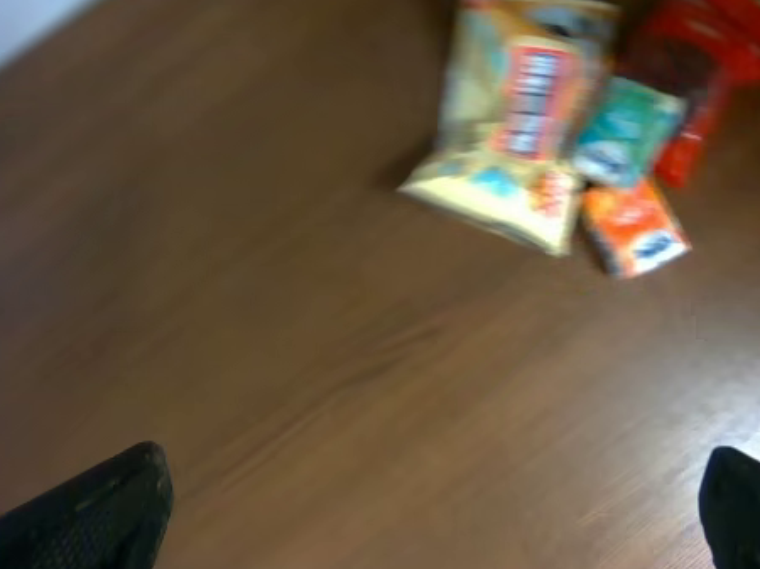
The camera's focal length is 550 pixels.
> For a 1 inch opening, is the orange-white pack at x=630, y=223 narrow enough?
No
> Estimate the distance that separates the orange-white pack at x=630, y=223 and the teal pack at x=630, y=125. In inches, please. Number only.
3.0
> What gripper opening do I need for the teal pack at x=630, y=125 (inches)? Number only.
2.2
